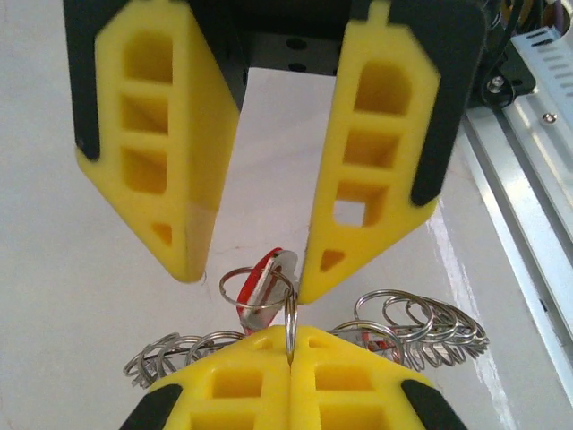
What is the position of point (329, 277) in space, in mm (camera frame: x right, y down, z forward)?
(10, 14, 81)

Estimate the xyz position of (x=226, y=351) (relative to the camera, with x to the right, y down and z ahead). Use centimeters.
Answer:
(-1.3, 3.0, 7.7)

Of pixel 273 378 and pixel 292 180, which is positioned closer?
pixel 273 378

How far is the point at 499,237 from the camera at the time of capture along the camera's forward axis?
0.255 m

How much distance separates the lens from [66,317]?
0.276 metres

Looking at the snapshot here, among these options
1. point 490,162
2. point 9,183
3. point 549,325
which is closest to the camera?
point 549,325

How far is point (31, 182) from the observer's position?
34.3 cm

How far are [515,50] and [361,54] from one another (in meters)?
0.336

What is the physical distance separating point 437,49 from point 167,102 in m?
0.055

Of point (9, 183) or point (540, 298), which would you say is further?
point (9, 183)

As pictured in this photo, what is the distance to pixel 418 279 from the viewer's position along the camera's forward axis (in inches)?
9.85

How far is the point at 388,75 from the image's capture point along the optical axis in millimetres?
71

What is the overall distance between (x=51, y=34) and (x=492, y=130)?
52.2cm

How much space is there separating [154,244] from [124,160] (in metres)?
0.020

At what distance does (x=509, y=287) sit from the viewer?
23.9 centimetres

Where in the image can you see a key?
(265, 285)

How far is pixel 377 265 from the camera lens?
0.846ft

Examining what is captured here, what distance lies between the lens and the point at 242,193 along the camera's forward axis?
302 mm
